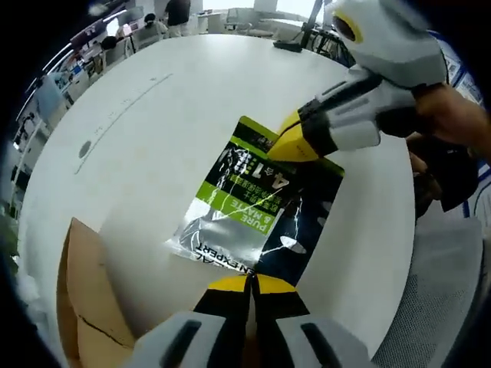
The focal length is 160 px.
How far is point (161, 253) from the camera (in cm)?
13.2
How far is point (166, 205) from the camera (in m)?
0.15
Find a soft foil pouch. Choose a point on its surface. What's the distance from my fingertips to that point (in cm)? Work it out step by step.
Where the fingertips would meet: at (250, 262), depth ≈ 12.4 cm
Soft foil pouch: at (258, 212), depth ≈ 14.5 cm
Forward = object depth − fingertip depth = 14.5 − 12.4 = 2.1 cm
Right of the fingertips ≈ 0.7 cm
Down from the fingertips ≈ -3.9 cm
Distance = √(forward² + right² + down²) = √(2.1² + 0.7² + (-3.9)²) = 4.5 cm
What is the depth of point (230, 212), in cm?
14.4
